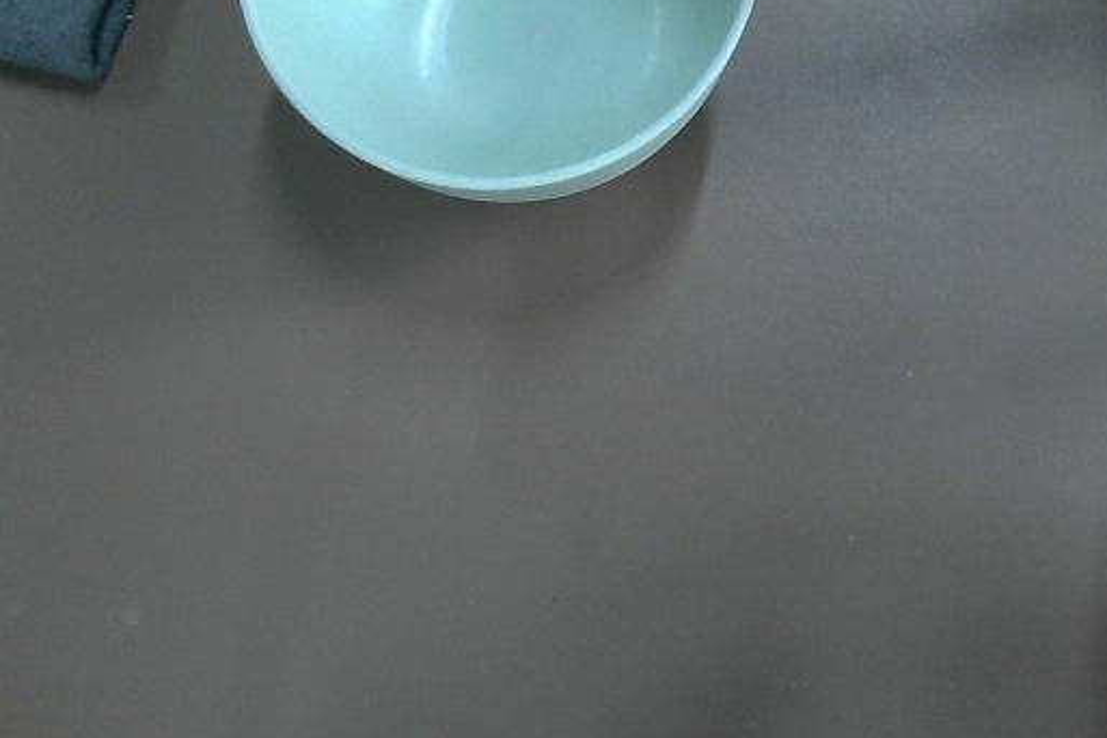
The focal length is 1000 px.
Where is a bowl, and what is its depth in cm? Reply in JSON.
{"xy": [506, 48], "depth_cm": 30.5}
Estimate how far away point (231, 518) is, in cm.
29.4
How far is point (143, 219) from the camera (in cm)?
30.6
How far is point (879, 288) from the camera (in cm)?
29.8
